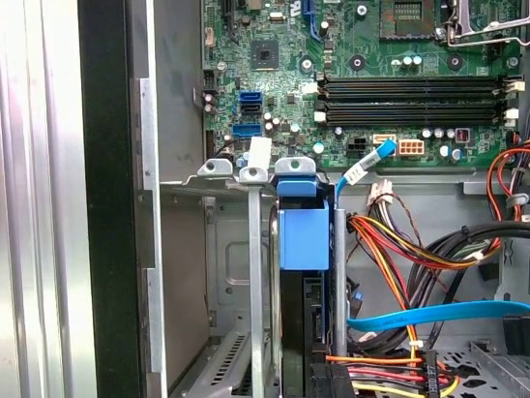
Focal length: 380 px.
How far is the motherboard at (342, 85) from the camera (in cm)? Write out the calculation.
True span ≈ 23.3 cm
Edges: (202, 85), (515, 85)
Span in the image = 515 - 202 = 313 px
Depth = focal length · true span / span in the image = 380 · 23.3 / 313 = 28.3 cm
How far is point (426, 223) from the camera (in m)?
0.32
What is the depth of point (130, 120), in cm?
14.9
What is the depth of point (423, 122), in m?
0.29
